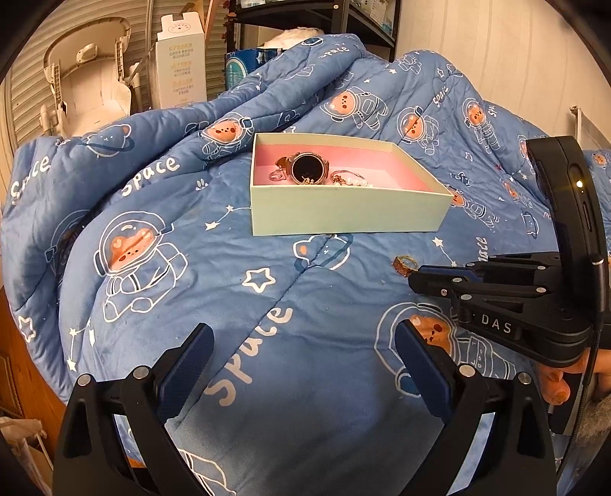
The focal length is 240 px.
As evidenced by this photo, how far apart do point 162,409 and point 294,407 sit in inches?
2.72

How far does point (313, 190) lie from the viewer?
0.577 feet

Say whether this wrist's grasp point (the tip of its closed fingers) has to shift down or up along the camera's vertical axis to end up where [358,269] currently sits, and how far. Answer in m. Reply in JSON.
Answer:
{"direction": "up", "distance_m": 0.024}

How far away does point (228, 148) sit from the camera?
0.900 ft

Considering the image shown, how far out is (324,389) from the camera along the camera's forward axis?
0.112m

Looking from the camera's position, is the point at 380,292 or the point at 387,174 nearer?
the point at 380,292

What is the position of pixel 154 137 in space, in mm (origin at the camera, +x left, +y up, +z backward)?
(174, 139, -203)

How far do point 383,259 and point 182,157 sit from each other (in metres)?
0.241

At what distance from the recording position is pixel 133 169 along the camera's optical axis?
197mm

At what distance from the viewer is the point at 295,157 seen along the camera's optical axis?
0.249 m

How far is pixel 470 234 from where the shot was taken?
238mm

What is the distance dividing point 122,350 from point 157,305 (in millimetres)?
41

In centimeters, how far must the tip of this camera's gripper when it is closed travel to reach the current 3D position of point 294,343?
1.7

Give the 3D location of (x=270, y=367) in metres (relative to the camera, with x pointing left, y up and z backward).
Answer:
(0.019, -0.061, -0.118)

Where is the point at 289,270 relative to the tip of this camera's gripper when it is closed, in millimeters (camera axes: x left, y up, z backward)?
(11, 25, -45)

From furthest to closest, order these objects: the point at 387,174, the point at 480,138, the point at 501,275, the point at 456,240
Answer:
the point at 480,138, the point at 387,174, the point at 456,240, the point at 501,275

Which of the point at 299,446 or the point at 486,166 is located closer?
the point at 299,446

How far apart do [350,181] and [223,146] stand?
17.1 cm

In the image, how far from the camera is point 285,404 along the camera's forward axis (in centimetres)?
10.3

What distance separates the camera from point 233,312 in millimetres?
140

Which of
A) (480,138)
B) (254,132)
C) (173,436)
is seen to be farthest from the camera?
(480,138)

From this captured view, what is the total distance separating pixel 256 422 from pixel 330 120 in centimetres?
38.6

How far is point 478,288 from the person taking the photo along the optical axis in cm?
10.7

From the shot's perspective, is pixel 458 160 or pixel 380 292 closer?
pixel 380 292

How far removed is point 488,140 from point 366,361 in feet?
1.875

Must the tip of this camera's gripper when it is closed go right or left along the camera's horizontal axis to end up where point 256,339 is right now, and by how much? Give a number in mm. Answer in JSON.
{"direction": "left", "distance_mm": 28}

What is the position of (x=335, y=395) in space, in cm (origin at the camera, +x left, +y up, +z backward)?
(-1.7, -7.5, -11.0)
